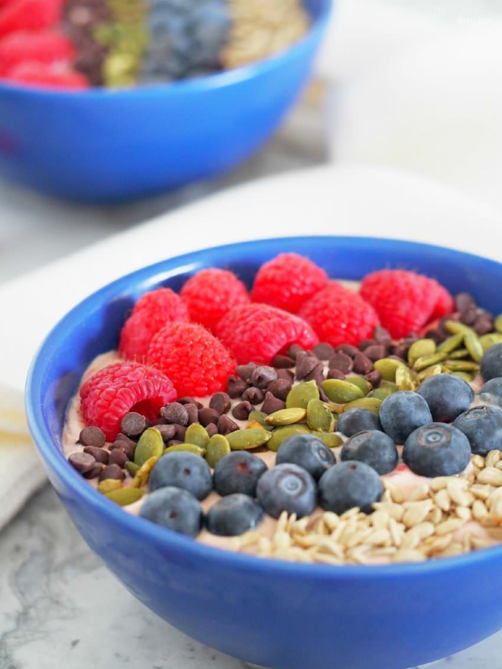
From the lens, the pumpkin seed at [247, 438] is about 31.0 cm away.
From the lens, the blueberry at [437, 450] is about 29.8 cm away.
From the lens, the raspberry at [262, 332] is about 34.5 cm away.
